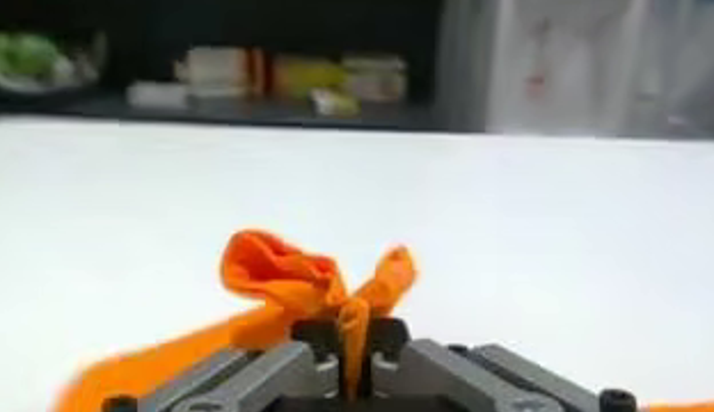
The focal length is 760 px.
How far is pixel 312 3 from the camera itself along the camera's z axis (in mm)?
1784

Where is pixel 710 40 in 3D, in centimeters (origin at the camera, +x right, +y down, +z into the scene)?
(86.2, -40.8, 188.1)

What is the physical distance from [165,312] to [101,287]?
0.157ft

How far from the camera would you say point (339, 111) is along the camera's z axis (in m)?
1.65

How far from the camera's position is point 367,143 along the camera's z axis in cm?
65.5

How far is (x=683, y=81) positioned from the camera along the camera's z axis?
1924mm

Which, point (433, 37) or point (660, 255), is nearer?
point (660, 255)

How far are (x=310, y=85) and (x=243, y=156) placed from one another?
3.866ft

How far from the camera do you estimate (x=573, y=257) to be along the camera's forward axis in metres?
0.50

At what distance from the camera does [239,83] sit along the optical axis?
1762mm

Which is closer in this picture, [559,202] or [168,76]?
[559,202]

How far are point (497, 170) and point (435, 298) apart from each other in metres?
0.20

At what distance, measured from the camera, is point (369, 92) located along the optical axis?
1771 mm

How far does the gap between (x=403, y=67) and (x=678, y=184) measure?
3.975ft

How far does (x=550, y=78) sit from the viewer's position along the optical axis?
1.56 m

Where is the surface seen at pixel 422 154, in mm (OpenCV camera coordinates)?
(53, -44, 635)
